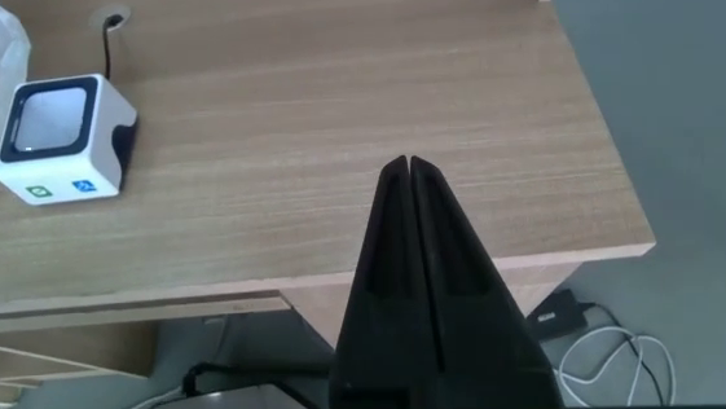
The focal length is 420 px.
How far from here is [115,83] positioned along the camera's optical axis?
47.8 centimetres

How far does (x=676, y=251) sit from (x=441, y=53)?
38.78 inches

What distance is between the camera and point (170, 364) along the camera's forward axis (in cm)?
98.9

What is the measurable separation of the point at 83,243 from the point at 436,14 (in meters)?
0.44

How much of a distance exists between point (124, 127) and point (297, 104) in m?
0.17

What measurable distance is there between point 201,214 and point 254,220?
51 millimetres

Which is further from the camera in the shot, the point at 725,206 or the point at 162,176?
the point at 725,206

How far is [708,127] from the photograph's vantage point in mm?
1247

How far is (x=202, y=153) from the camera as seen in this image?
0.42 m

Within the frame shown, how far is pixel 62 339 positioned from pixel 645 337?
124.0cm

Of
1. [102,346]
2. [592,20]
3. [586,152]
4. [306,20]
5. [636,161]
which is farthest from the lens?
[592,20]

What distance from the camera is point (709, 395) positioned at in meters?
0.93

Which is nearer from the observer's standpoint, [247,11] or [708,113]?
[247,11]

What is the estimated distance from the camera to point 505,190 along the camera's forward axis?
0.39 m

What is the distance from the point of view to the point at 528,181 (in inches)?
15.33

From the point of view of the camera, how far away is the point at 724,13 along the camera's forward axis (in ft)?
4.85

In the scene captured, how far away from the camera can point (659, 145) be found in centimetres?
122.9

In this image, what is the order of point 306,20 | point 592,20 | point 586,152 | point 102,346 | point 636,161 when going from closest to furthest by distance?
point 586,152, point 306,20, point 102,346, point 636,161, point 592,20

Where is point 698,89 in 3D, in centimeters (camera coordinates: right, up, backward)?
(107.9, 36.9, -131.8)

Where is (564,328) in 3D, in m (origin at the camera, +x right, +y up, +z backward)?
(0.466, -0.285, -0.969)

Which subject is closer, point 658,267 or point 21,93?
point 21,93

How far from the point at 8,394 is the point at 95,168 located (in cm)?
96.3

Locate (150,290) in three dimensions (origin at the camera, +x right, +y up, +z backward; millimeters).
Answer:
(-180, -73, -364)
